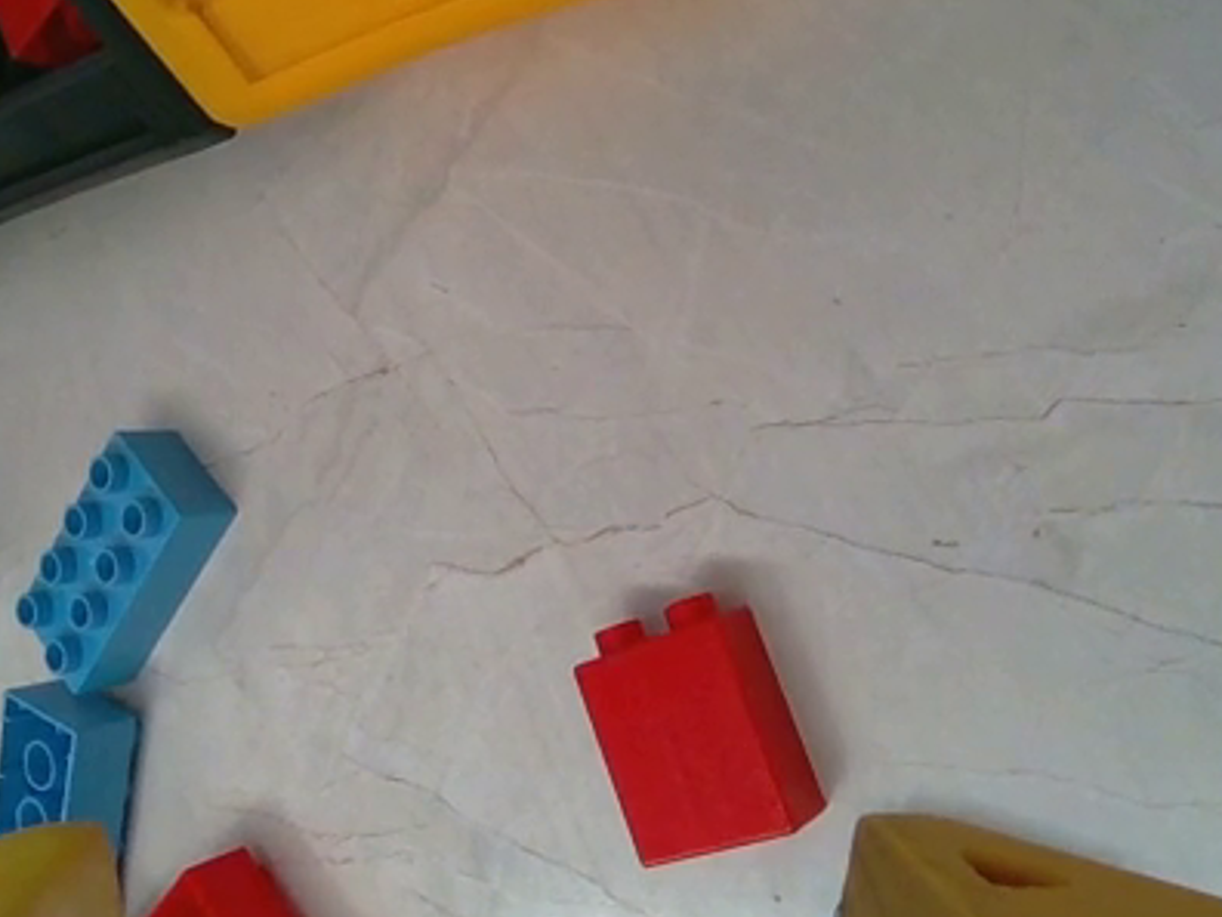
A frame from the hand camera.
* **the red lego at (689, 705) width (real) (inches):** 1.4
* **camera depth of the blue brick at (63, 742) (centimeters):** 31.6
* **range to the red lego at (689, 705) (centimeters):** 21.3
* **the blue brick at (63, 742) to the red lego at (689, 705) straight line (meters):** 0.180
